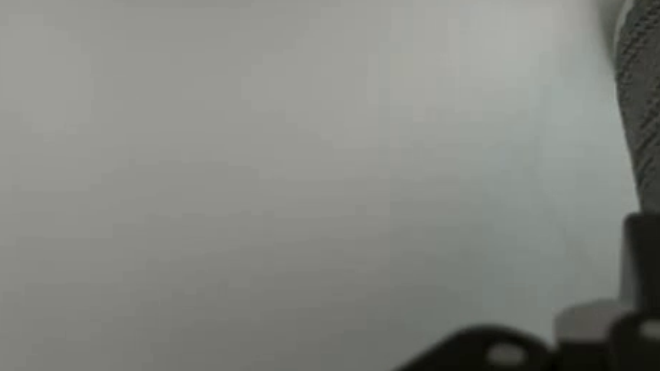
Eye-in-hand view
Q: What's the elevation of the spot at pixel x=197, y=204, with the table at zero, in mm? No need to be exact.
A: It's 0 mm up.
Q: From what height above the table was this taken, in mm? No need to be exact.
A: The camera is at 242 mm.
